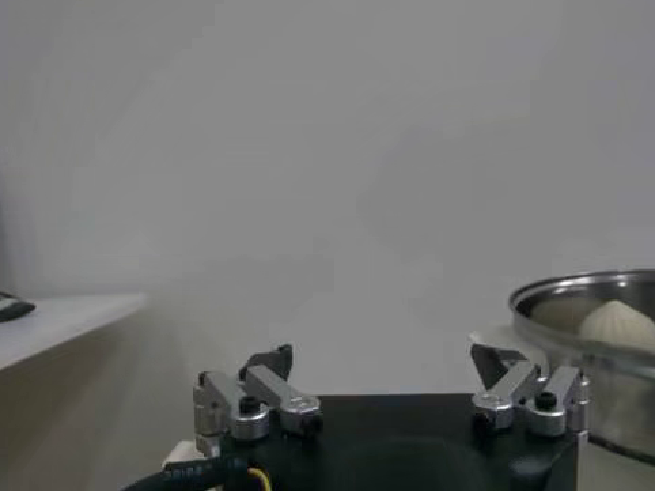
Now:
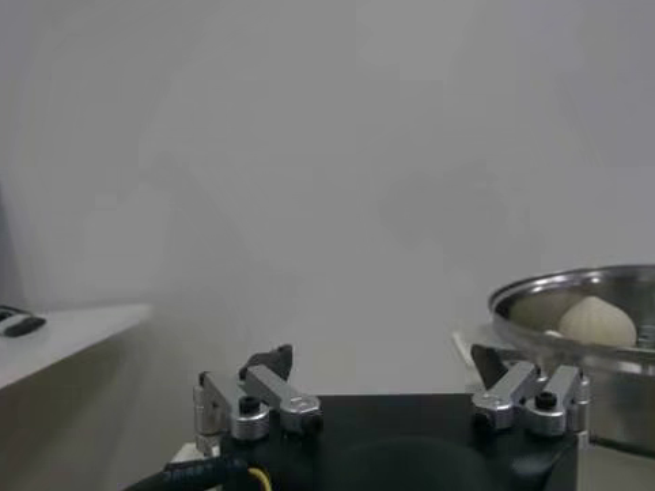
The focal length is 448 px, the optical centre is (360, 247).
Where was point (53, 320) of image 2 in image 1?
[43, 306]
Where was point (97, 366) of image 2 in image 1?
[89, 356]
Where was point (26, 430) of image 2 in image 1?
[13, 420]
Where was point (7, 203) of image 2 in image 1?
[0, 184]
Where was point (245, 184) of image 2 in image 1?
[251, 170]
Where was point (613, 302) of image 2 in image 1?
[638, 308]
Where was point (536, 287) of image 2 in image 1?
[558, 288]
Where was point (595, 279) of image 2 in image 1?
[622, 283]
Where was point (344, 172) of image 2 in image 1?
[356, 161]
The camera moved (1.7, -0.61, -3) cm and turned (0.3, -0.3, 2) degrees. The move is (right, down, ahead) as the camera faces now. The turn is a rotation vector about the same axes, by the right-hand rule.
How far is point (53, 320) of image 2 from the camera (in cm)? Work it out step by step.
Match in image 1: (43, 306)
Lens distortion: small
With the camera's turn undone = (43, 306) rotated by (-0.3, 0.3, -2) degrees = (49, 319)
Shift in x = 49 - 53 = -4 px, too small to triangulate
Depth by eye: about 62.8 cm
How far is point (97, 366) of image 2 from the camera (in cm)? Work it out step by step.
Match in image 1: (89, 356)
Lens distortion: small
With the camera's turn undone = (89, 356) rotated by (-0.3, 0.3, -2) degrees = (96, 367)
Shift in x = 96 - 97 = -1 px, too small to triangulate
Depth by eye: about 71.7 cm
